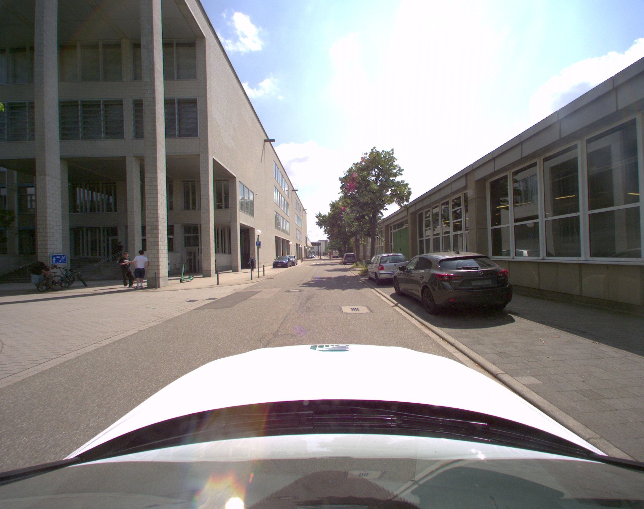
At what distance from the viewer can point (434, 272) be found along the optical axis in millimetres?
5572

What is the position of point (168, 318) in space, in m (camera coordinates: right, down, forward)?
(-4.28, 1.74, 6.53)

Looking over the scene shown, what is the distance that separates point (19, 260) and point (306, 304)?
2695 centimetres

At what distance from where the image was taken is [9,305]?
8.37 meters

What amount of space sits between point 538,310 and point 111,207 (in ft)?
104

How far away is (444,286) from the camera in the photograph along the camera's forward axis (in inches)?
208

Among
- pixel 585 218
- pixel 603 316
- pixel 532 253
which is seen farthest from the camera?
pixel 532 253

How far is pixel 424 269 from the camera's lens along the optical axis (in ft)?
20.7

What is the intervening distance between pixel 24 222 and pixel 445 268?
37.4m

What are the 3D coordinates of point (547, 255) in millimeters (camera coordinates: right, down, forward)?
(6648, 66, 7253)

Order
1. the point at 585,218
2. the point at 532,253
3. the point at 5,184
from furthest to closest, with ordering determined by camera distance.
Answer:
the point at 5,184, the point at 532,253, the point at 585,218

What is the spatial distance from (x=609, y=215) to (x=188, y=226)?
2688 centimetres

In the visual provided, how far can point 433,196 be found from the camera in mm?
13472

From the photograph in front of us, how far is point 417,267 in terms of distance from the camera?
680 centimetres

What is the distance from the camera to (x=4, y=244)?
19663mm

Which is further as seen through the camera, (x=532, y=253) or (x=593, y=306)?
(x=532, y=253)

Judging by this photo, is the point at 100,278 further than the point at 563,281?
Yes

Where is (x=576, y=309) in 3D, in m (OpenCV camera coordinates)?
(5.69, 1.25, 5.48)

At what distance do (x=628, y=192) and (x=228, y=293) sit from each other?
2793 centimetres

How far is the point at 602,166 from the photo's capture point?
697 centimetres

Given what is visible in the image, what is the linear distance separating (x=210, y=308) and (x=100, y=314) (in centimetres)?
303

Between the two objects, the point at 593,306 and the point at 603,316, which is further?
the point at 593,306

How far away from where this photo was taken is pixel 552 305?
5.90m
